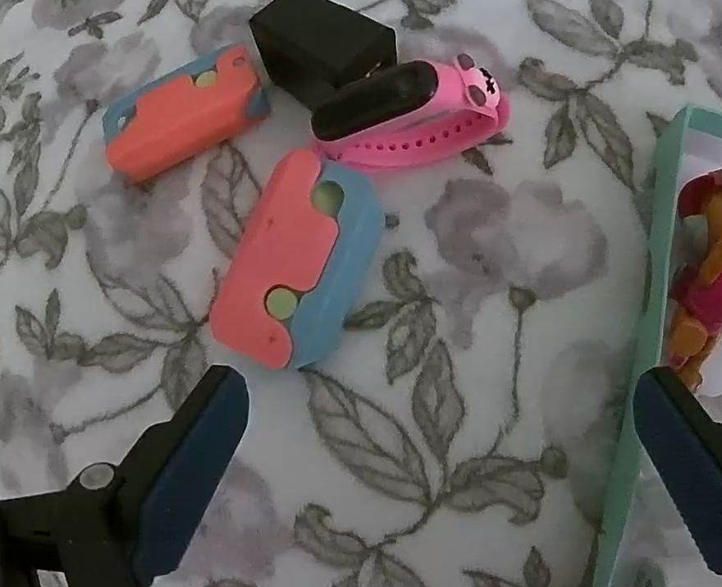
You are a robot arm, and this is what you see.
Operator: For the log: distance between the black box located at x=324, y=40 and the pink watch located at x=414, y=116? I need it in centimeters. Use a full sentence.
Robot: The 3D distance between the black box located at x=324, y=40 and the pink watch located at x=414, y=116 comes to 4.6 centimetres.
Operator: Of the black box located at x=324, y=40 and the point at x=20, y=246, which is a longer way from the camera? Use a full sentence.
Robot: Depth comparison of the black box located at x=324, y=40 and the point at x=20, y=246: the farther is the point at x=20, y=246.
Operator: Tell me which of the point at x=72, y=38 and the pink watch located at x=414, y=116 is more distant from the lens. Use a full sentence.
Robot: Ranking the point at x=72, y=38 and the pink watch located at x=414, y=116 by depth, the farther comes out as the point at x=72, y=38.
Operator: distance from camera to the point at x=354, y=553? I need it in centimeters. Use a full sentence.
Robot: The camera is separated from the point at x=354, y=553 by 15.7 centimetres.
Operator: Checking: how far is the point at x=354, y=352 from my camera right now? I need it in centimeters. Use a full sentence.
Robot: Seen from the camera, the point at x=354, y=352 lies at a depth of 17.1 centimetres.
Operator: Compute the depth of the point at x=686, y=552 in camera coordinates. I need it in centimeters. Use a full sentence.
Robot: From where the picture was taken, the point at x=686, y=552 is about 13.9 centimetres away.
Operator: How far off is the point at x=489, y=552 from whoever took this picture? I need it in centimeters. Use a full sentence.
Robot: The estimated depth of the point at x=489, y=552 from the camera is 15.3 centimetres.
